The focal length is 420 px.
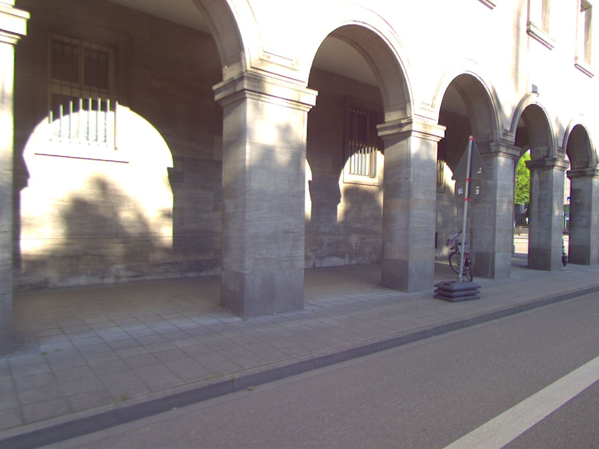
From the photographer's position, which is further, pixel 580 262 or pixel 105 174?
pixel 580 262

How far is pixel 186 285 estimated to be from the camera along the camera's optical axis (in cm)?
811

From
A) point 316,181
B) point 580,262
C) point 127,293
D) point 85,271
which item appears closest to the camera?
point 127,293

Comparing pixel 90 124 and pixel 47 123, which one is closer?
pixel 47 123

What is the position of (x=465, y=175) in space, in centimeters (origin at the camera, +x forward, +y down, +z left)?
(810, -91, -321)

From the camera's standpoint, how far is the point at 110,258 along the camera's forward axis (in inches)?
320

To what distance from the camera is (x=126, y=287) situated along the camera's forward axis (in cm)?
774

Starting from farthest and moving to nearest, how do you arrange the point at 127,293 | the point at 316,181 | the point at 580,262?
the point at 580,262 > the point at 316,181 > the point at 127,293

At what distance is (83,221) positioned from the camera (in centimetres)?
784

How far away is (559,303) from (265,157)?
21.2ft

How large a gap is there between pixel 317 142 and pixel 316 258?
2.98 metres

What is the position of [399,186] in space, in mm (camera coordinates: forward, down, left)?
(8586, -745, -2054)

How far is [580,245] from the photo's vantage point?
15477 mm

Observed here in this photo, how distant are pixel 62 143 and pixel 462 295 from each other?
7.76m

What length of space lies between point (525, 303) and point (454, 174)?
2.67 m

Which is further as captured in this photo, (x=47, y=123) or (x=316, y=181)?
(x=316, y=181)

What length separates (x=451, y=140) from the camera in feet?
50.3

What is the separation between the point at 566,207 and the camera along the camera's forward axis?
13.3m

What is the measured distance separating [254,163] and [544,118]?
34.9ft

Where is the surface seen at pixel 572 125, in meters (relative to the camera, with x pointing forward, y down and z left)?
(13.32, -3.05, -8.71)

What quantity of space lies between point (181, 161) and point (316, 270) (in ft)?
13.3

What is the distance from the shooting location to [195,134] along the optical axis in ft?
30.1

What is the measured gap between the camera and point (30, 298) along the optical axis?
261 inches
